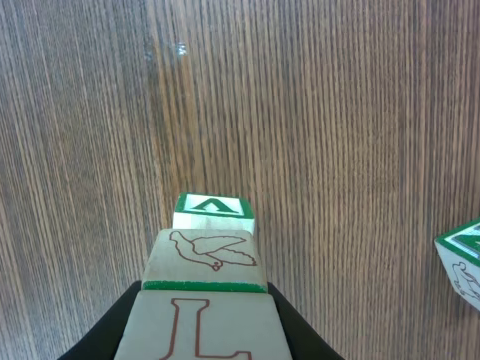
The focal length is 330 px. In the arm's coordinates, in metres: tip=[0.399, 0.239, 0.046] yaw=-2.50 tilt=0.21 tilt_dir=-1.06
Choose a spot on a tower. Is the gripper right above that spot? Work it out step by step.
Tower: pixel (205, 259)
Spot straight below the gripper: (201, 229)
Error right in the picture: about 0.001 m
Error up in the picture: about 0.014 m (measured in the arm's xy plane; from this camera angle, the point appears below the landing spot)
Picture right, in the arm's axes = (cos(yaw), sin(yaw)) = (cos(-2.50), sin(-2.50)) = (-0.801, -0.598)
Picture up, in the arm's axes = (-sin(yaw), cos(yaw)) = (0.598, -0.801)
Move = error right * picture right + error up * picture up = 0.001 * (-0.801, -0.598) + 0.014 * (0.598, -0.801) = (0.008, -0.012) m
Goal = tip + move = (0.399, 0.239) + (0.008, -0.012) = (0.407, 0.227) m
Length of the move = sqrt(0.008^2 + (-0.012)^2) = 0.014 m
Lined up (within 0.02 m)? 0.014 < 0.02, so yes
